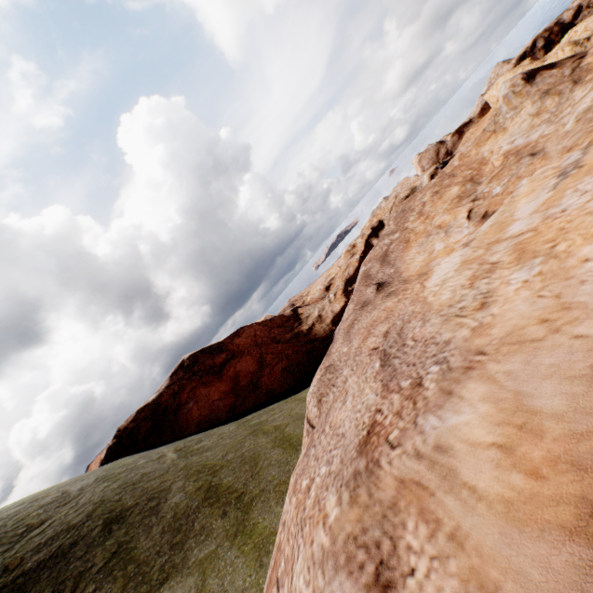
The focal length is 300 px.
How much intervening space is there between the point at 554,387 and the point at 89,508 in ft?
55.9

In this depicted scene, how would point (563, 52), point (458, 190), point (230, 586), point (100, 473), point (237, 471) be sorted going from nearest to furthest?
point (230, 586) < point (237, 471) < point (100, 473) < point (458, 190) < point (563, 52)

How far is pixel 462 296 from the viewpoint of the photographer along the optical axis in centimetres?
836

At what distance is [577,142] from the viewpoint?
11341mm

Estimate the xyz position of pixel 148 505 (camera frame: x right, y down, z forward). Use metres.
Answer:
(-5.92, 8.38, 11.91)

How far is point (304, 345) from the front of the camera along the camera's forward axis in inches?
1136

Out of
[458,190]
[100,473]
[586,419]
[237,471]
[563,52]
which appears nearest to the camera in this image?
[586,419]

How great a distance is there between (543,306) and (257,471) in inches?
428

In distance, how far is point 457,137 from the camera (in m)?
54.1

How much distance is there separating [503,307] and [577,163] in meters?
5.31

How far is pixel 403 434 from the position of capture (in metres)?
5.64

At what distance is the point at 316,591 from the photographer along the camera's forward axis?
438cm

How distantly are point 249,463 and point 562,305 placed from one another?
38.8 ft

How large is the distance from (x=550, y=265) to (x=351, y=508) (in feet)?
21.0

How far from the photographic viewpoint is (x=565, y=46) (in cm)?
3577

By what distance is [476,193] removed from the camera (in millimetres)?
17569

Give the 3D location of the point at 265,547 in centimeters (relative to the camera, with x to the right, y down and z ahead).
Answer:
(-83, 682, 808)

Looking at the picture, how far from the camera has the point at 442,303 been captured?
8976 millimetres

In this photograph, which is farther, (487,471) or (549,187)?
(549,187)

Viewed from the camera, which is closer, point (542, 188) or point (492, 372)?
point (492, 372)

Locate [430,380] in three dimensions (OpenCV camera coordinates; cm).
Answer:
(288, 180, 639)

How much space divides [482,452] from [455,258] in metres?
7.83
